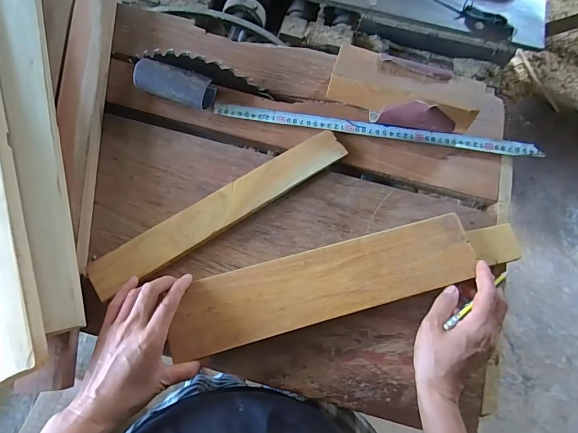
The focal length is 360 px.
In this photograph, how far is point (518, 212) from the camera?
4.808 ft

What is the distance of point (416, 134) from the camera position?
1.740 feet

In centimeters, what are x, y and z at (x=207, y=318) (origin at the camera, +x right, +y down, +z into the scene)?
(-9.2, 11.4, 40.2)

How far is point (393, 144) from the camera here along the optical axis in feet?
1.723

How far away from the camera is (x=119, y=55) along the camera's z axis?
1.769 ft

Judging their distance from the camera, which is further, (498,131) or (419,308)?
(498,131)

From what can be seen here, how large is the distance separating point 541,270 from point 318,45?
121.1 cm

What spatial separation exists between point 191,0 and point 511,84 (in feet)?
4.805

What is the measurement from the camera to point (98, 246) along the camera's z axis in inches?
17.44

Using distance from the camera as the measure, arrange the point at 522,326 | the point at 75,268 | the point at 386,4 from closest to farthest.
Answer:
the point at 75,268
the point at 386,4
the point at 522,326

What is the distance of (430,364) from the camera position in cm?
39.0

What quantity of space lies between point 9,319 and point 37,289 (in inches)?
1.45

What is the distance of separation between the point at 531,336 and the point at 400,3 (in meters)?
1.171

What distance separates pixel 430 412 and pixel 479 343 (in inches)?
3.36

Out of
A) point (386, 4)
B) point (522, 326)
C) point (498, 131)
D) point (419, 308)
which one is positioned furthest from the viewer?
point (522, 326)

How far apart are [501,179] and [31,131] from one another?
24.45 inches

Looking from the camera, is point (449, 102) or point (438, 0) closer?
point (449, 102)

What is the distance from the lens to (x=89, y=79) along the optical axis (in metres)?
0.485

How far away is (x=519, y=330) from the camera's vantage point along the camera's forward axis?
4.232ft

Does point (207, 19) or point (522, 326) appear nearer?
point (207, 19)

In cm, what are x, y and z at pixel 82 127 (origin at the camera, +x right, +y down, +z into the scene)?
(-27.2, -11.7, 46.0)

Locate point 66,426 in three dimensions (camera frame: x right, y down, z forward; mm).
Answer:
(-194, 183, 304)

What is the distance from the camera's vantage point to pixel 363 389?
16.60 inches
